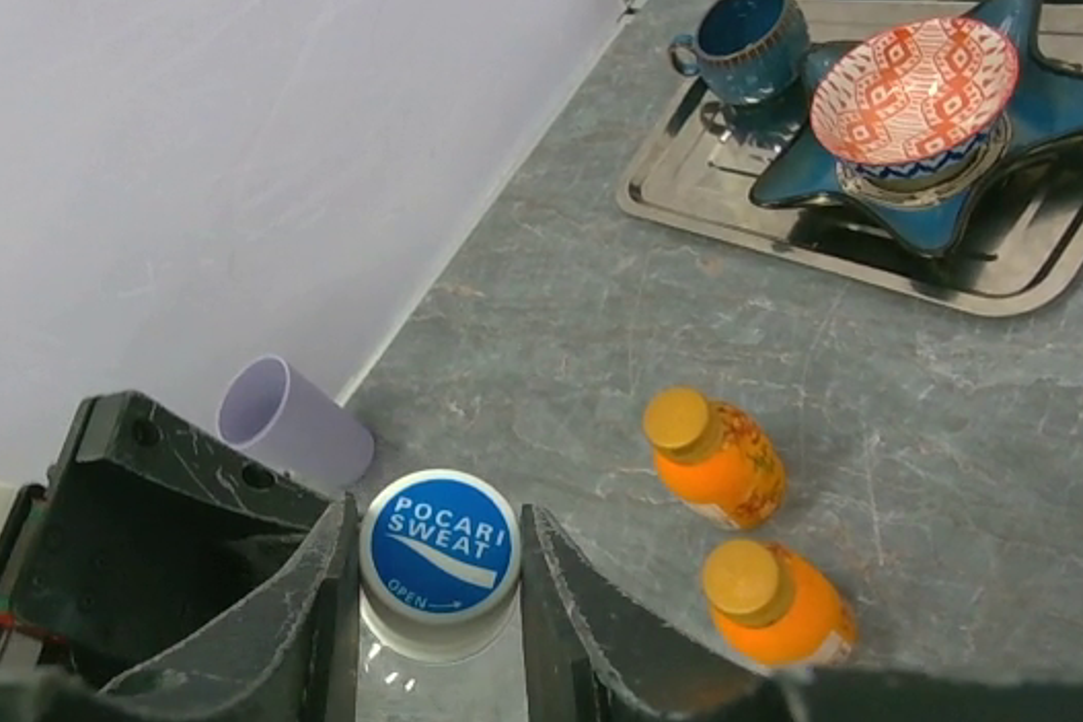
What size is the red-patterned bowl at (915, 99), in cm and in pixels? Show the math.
Real size ≈ 12.4 cm
Opposite edges: (862, 172), (963, 19)
Size in pixels = √((963 - 862)² + (172 - 19)²) = 183 px
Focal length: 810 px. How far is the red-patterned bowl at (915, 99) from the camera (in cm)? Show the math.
Depth = focal length · real size / size in pixels = 810 · 12.4 / 183 = 54.9 cm
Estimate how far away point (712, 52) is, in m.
0.653
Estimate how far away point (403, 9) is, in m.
0.741
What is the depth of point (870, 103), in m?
0.560
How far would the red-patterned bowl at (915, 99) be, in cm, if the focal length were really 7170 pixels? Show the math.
Depth = focal length · real size / size in pixels = 7170 · 12.4 / 183 = 485.8 cm
